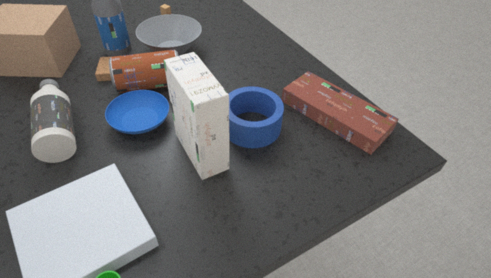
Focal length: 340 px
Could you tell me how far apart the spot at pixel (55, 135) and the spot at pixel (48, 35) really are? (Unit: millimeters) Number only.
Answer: 242
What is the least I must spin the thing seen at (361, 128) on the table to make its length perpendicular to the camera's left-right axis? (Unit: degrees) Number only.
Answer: 48
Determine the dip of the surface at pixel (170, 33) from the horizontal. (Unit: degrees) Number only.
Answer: 50
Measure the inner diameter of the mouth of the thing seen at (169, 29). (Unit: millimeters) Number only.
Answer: 132
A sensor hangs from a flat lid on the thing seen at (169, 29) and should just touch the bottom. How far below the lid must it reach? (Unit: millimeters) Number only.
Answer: 44
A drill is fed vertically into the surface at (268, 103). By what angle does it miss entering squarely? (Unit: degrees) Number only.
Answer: 90
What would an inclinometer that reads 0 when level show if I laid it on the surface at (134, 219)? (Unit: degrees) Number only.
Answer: 0
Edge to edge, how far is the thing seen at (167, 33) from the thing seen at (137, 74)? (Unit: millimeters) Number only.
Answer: 14
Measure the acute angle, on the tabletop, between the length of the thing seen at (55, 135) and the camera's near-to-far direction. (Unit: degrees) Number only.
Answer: 26
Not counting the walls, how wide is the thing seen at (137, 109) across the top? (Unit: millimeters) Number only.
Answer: 102
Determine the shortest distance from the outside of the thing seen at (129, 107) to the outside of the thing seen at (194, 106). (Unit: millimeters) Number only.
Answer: 20
